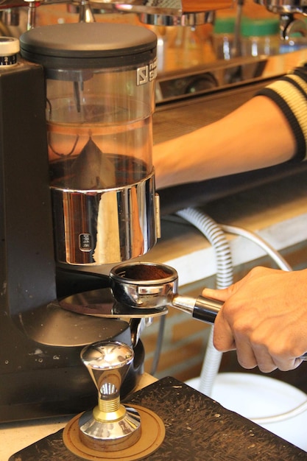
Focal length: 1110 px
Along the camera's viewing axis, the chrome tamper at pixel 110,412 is 106 cm out.
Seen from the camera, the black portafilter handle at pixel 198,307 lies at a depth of 110 cm.
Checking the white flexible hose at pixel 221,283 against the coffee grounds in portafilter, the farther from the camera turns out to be the white flexible hose.
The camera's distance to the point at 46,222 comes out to 108 cm.
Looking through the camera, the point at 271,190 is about 176 cm away.
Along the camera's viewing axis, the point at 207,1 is 166 cm out.
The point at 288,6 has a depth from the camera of 165 cm.
